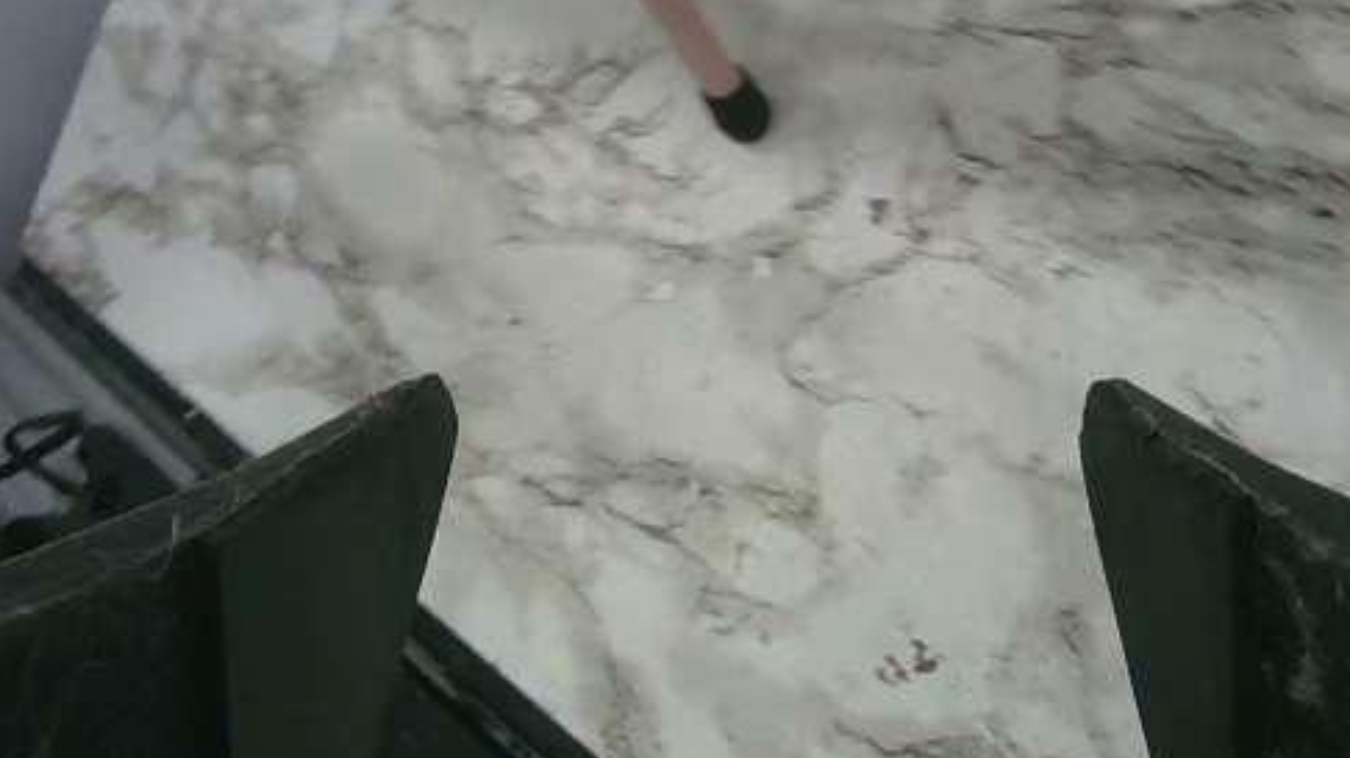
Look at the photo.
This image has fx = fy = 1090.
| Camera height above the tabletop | 0.306 m. |
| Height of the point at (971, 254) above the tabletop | 0.000 m. |
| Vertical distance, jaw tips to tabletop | 0.179 m. |
